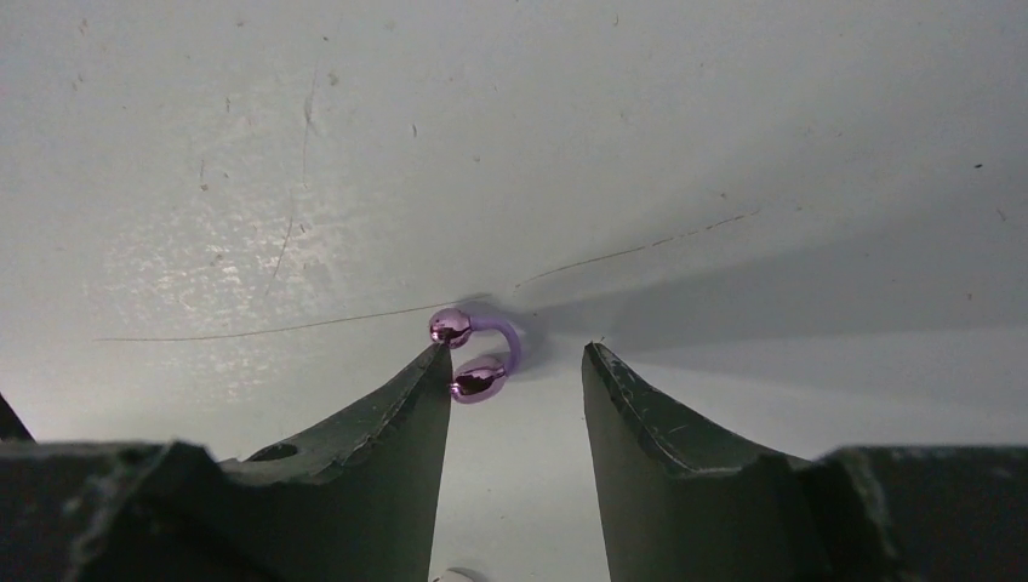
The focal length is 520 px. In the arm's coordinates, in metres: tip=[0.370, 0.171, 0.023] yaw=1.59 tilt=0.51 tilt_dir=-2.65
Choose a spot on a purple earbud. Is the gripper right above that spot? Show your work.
Purple earbud: at (480, 376)
Going straight down, the gripper lands at: (525, 335)
Error right in the image ≈ -0.014 m
Error up in the image ≈ -0.016 m
Image right, in the arm's axes = (cos(yaw), sin(yaw)) = (cos(1.59), sin(1.59)) = (-0.019, 1.000)
Image up, in the arm's axes = (-sin(yaw), cos(yaw)) = (-1.000, -0.019)
Move = error right · image right + error up · image up = -0.014 · (-0.019, 1.000) + (-0.016) · (-1.000, -0.019) = (0.016, -0.014) m
New position = tip + move = (0.370, 0.171) + (0.016, -0.014) = (0.386, 0.157) m
Length of the move = √(0.016² + (-0.014)²) = 0.021 m
Lined up (within 0.02 m)? 0.021 ≥ 0.02, so no
